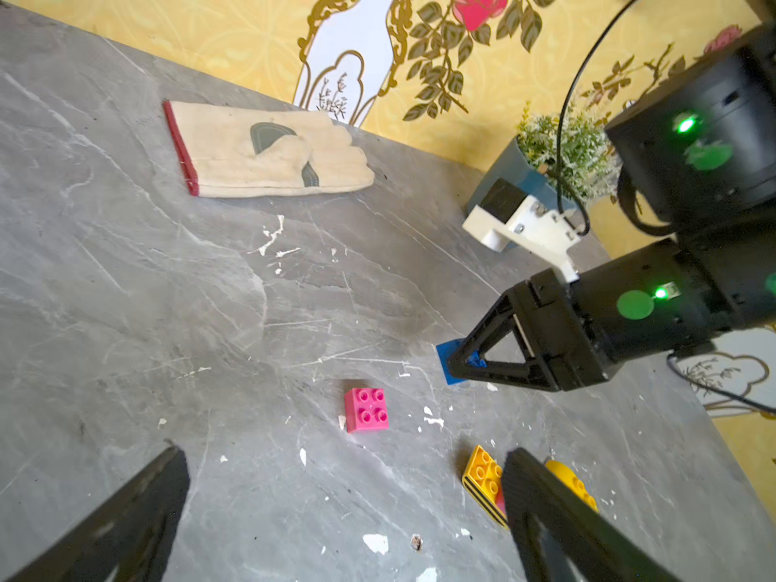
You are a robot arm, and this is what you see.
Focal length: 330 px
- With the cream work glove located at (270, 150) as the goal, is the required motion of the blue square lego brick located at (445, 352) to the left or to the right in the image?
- left
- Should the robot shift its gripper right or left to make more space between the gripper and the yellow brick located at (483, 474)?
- left
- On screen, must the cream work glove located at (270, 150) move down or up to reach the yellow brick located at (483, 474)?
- down
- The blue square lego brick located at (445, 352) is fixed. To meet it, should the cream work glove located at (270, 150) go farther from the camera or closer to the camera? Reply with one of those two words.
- closer
